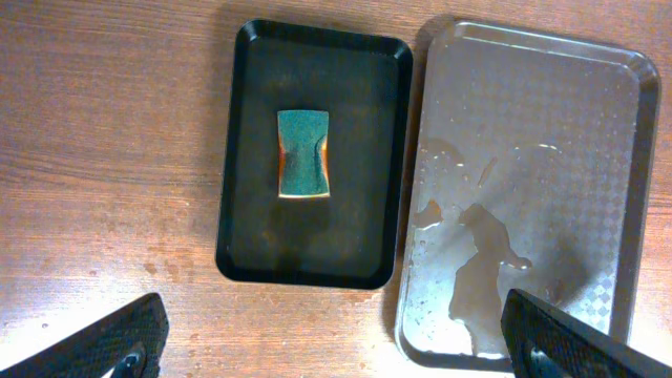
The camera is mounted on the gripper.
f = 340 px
| the black tray seen at (305,242) approach depth from fingertips | 0.258 m |
| the green sponge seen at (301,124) forward separation from the gripper tips along the tool axis | 0.290 m |
| the black tray seen at (305,242) lateral offset from jaws | 0.038 m left |
